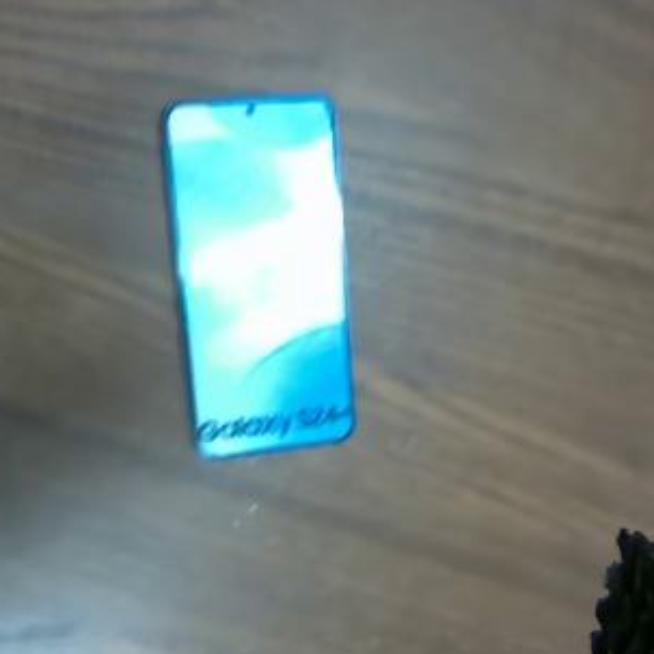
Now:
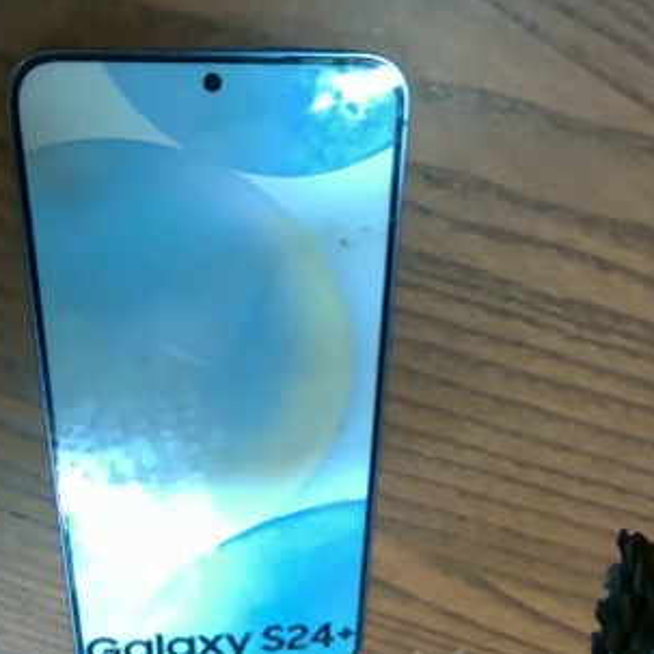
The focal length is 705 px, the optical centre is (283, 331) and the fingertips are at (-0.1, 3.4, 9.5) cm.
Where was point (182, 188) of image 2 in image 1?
[238, 159]
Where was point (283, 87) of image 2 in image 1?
[281, 111]
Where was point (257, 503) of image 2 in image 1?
[286, 329]
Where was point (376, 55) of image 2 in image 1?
[319, 95]
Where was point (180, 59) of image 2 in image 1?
[236, 101]
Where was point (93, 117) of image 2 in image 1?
[200, 129]
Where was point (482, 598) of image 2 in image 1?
[424, 401]
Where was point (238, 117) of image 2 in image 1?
[262, 126]
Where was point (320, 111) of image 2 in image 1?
[298, 120]
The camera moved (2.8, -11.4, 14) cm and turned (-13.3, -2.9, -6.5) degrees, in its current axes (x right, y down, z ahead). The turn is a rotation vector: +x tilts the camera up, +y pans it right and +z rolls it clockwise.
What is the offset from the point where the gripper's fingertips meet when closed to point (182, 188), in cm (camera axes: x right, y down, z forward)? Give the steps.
In image 1: (238, 159)
Lens distortion: small
Without the rotation = (238, 159) rotated by (13.3, 2.9, 6.5) degrees = (303, -30)
Parallax in y = -30 − 188 = -218 px
Pixels from centre = -30 − 331 = -361 px
Depth = (focal length × move down − pixels from centre × move ahead) / parallax = (705 × (-11.4) − (-361) × 14) / (-218) = (-8037 − (-5054)) / (-218) = -2983 / (-218) = 13.7 cm
Right of the camera = (x − centre x) × depth / focal length = (182 − 283) × 13.7 / 705 = -2.0 cm
Down from the camera = (y − centre y) × depth / focal length = (188 − 331) × 13.7 / 705 = -2.8 cm
Offset = (right, down, depth) − fingertips = (-2.0, -2.8, 13.7) − (-0.1, 3.4, 9.5) = (-1.9, -6.2, 4.2) cm
Between the fingers? no
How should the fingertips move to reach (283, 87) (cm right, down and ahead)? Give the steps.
In image 1: (281, 111)
Lens distortion: small
Without the rotation = (281, 111) rotated by (13.3, 2.9, 6.5) degrees = (356, -83)
Parallax in y = -83 − 87 = -170 px
Pixels from centre = -83 − 331 = -414 px
Depth = (focal length × move down − pixels from centre × move ahead) / parallax = (705 × (-11.4) − (-414) × 14) / (-170) = (-8037 − (-5796)) / (-170) = -2241 / (-170) = 13.2 cm
Right of the camera = (x − centre x) × depth / focal length = (283 − 283) × 13.2 / 705 = 0.0 cm
Down from the camera = (y − centre y) × depth / focal length = (87 − 331) × 13.2 / 705 = -4.6 cm
Offset = (right, down, depth) − fingertips = (0.0, -4.6, 13.2) − (-0.1, 3.4, 9.5) = (0.1, -8.0, 3.7) cm
Between the fingers? no
